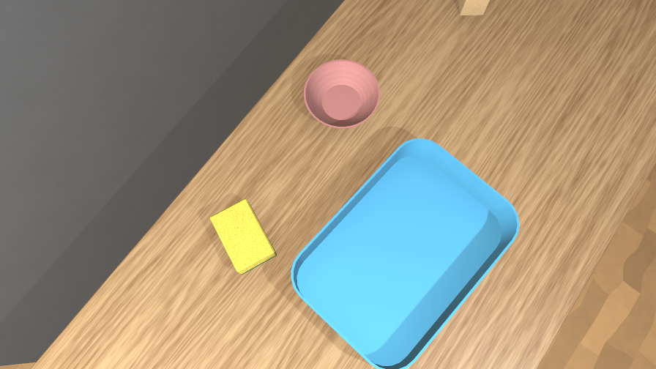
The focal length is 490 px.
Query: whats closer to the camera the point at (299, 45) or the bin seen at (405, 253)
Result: bin seen at (405, 253)
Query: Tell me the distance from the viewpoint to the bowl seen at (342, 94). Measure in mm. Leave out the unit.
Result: 811
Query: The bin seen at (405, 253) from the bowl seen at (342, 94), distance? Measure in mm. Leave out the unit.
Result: 282
